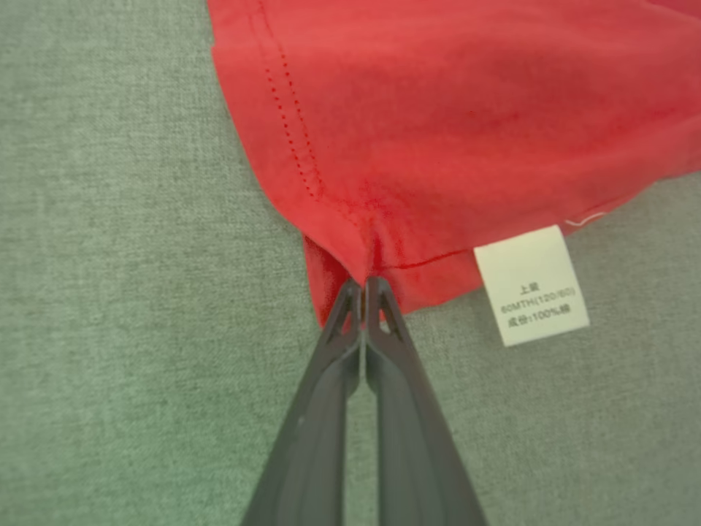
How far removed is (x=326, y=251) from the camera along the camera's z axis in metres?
0.11

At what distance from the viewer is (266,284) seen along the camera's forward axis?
4.31 inches

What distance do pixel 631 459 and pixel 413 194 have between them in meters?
0.13

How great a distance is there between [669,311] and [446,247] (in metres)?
0.10

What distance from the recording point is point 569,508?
116mm

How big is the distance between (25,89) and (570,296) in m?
0.18

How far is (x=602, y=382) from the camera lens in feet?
0.41

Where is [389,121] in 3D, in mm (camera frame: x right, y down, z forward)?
(13, -46, 116)

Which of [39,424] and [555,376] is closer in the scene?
[39,424]

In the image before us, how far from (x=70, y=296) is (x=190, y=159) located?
53 mm

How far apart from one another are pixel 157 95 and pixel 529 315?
138 millimetres

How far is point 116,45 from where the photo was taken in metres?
0.12

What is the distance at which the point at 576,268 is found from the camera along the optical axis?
130 mm

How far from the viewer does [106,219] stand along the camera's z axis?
105 millimetres

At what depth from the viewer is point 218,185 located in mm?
112

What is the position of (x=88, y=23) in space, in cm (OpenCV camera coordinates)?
(-8.9, -8.2, 11.9)

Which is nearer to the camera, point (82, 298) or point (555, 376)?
point (82, 298)

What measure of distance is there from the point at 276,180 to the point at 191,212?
0.03m

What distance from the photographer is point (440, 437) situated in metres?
0.06

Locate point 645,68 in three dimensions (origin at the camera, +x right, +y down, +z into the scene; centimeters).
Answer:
(10.8, -7.1, 12.3)

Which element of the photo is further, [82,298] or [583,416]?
[583,416]
